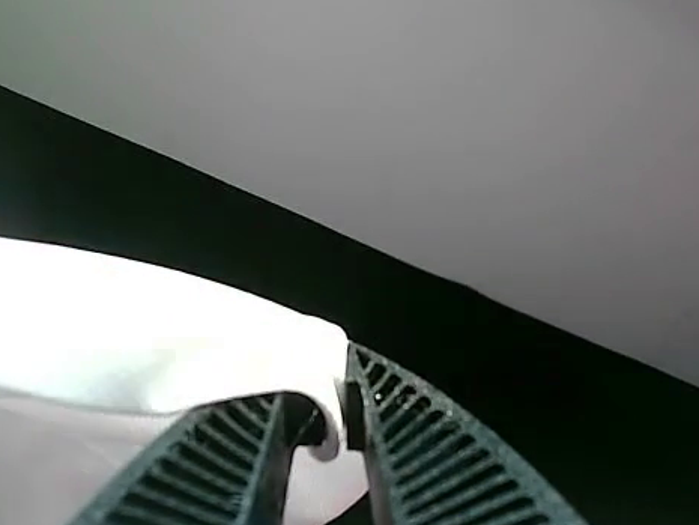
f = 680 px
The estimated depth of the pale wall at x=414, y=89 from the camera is 35.6 cm.
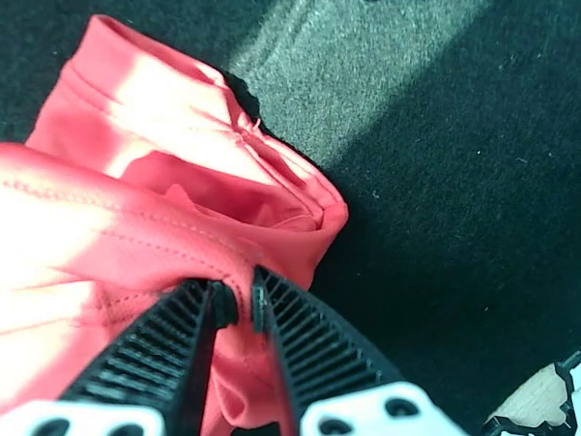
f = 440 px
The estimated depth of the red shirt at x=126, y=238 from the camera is 12.2 cm.
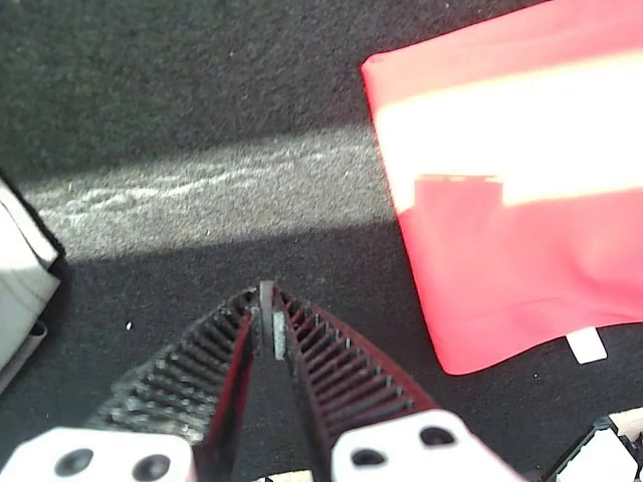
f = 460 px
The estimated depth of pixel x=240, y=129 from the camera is 18.7 cm.
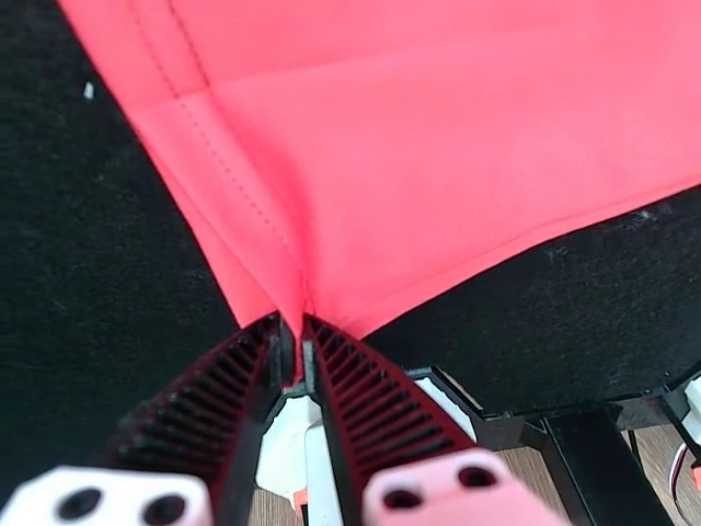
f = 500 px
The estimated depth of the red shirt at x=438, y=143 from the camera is 14.2 cm.
